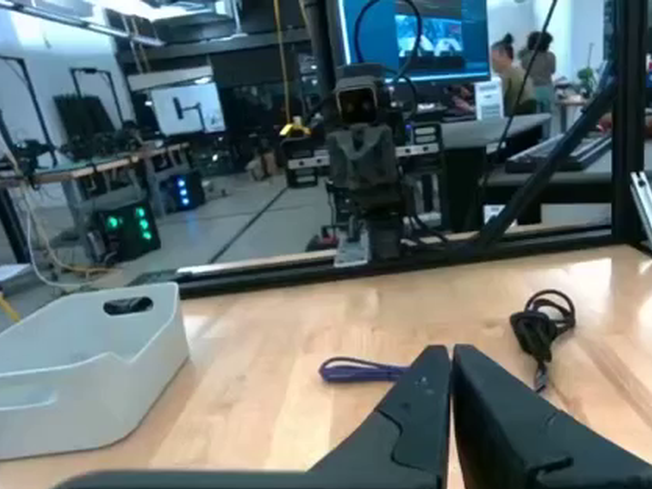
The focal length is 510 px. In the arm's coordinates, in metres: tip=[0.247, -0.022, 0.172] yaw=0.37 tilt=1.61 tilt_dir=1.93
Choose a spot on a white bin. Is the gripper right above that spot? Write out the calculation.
White bin: at (52, 391)
Spot straight below the gripper: below the image
Gap right in the image ≈ -0.303 m
Gap up in the image ≈ 0.251 m
Image right, in the arm's axes = (cos(yaw), sin(yaw)) = (cos(0.37), sin(0.37)) = (0.932, 0.362)
Image up, in the arm's axes = (-sin(yaw), cos(yaw)) = (-0.362, 0.932)
Move = gap right * image right + gap up * image up = -0.303 * (0.932, 0.362) + 0.251 * (-0.362, 0.932) = (-0.373, 0.124) m
Target = tip + move = (0.247, -0.022) + (-0.373, 0.124) = (-0.126, 0.102) m
Length of the move = sqrt((-0.373)^2 + 0.124^2) = 0.393 m
Lined up (within 0.02 m)? 0.393 >= 0.02, so no
